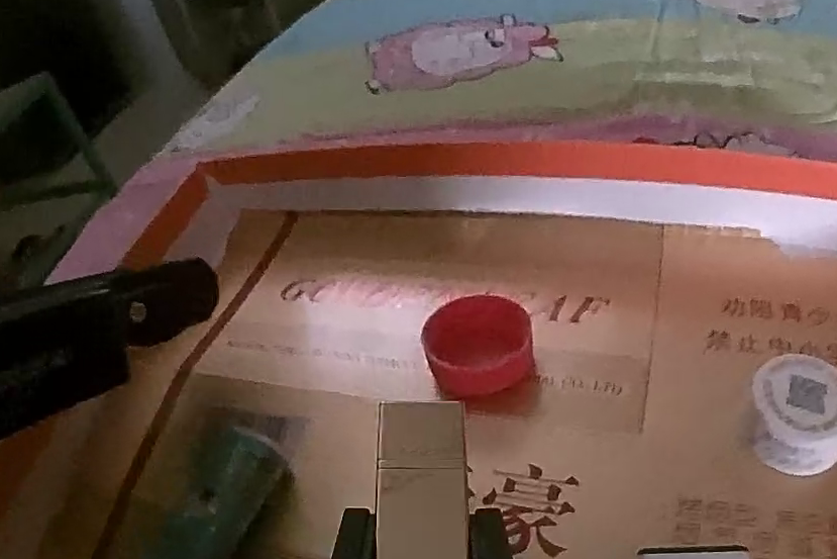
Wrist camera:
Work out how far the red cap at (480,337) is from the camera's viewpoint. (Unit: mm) 173 mm
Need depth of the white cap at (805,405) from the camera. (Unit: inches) 5.1 in
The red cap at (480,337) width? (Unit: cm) 3.0 cm
